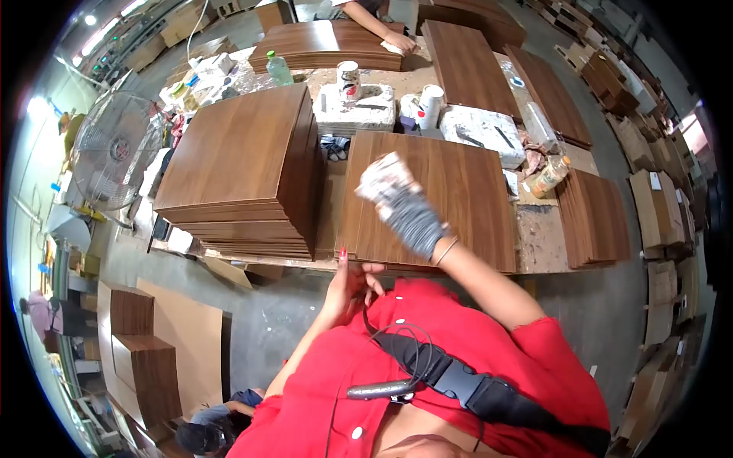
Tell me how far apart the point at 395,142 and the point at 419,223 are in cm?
24.1

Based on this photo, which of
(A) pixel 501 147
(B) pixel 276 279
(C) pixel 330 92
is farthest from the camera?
(B) pixel 276 279

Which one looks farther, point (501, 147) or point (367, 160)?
point (501, 147)

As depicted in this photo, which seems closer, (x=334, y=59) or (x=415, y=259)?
(x=415, y=259)

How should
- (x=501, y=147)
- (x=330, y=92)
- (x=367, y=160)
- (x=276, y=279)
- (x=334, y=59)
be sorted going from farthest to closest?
(x=276, y=279)
(x=334, y=59)
(x=330, y=92)
(x=501, y=147)
(x=367, y=160)

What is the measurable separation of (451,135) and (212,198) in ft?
2.27

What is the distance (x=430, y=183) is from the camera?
487 mm

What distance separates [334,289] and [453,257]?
20.4cm

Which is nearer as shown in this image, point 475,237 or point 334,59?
point 475,237

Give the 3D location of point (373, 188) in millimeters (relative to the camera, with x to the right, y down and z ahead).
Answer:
(13, -85, 455)

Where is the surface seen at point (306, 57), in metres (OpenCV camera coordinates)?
(-0.291, -0.842, 0.873)

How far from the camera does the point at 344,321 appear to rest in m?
0.38

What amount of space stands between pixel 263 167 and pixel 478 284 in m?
0.41

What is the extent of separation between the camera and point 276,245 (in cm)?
52.8

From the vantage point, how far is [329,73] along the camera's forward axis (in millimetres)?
867

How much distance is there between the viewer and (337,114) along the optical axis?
685mm

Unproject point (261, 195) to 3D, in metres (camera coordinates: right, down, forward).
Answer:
(-0.165, -0.057, 0.340)

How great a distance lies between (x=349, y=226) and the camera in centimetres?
45.9

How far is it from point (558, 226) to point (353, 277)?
2.590ft

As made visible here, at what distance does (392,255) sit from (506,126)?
2.181 feet

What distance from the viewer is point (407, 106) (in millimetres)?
763

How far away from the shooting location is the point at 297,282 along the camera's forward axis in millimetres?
1441

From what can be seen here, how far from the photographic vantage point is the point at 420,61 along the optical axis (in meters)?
0.85
